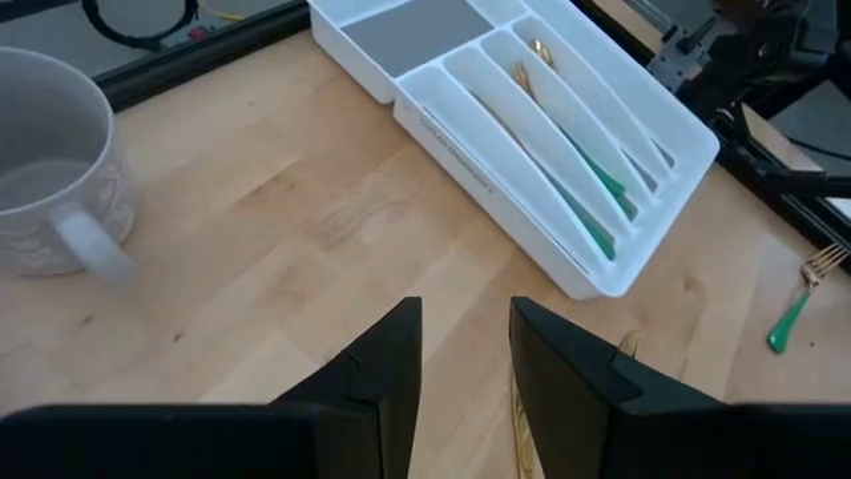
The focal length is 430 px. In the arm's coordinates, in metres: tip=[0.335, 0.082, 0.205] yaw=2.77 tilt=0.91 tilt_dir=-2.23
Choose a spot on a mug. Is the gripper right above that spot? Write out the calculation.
Mug: pixel (53, 159)
Going straight down, the gripper lands at: (335, 422)
Error right in the image ~ -0.206 m
Error up in the image ~ 0.152 m
Image right, in the arm's axes = (cos(yaw), sin(yaw)) = (cos(2.77), sin(2.77)) = (-0.932, 0.363)
Image up, in the arm's axes = (-sin(yaw), cos(yaw)) = (-0.363, -0.932)
Move = error right * image right + error up * image up = -0.206 * (-0.932, 0.363) + 0.152 * (-0.363, -0.932) = (0.137, -0.216) m
New position = tip + move = (0.335, 0.082) + (0.137, -0.216) = (0.472, -0.134) m
Length of the move = sqrt(0.137**2 + (-0.216)**2) = 0.256 m
Lined up (within 0.02 m)? 0.256 >= 0.02, so no
